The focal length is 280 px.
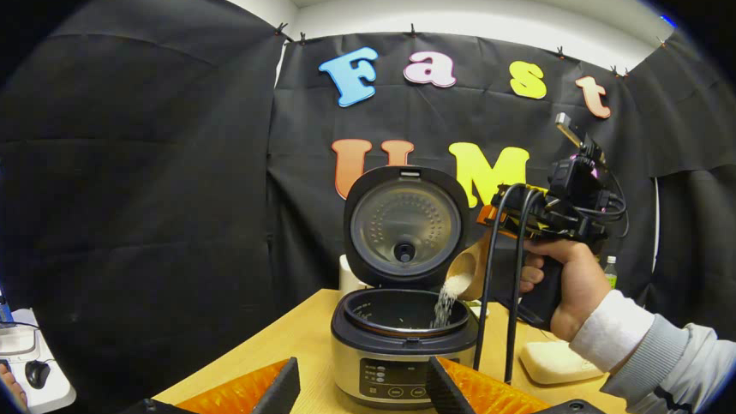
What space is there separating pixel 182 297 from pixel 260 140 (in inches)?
29.11

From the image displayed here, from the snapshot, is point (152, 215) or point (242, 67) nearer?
point (152, 215)

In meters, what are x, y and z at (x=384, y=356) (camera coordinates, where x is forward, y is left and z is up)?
(0.282, -0.019, -0.202)

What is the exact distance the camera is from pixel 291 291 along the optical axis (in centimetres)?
104.3

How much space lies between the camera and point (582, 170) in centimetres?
22.3

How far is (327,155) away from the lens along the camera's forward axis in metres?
1.086

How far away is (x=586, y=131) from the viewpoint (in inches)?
36.59

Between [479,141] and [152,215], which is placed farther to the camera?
[479,141]

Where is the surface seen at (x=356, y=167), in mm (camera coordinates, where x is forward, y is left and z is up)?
(1071, 44, 178)

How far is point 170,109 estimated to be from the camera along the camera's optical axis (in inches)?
26.81

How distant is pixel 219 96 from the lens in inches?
33.64

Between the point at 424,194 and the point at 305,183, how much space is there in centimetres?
69.9

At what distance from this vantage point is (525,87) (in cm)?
100.6

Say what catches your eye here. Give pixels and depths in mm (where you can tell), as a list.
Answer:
- rice cooker [385, 357]: 282 mm
- wooden spoon [469, 264]
- mouse [35, 372]

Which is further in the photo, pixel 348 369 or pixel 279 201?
pixel 279 201

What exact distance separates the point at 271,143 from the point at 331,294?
74.4cm

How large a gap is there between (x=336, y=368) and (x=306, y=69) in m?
1.329

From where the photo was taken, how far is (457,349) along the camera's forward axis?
0.278 metres
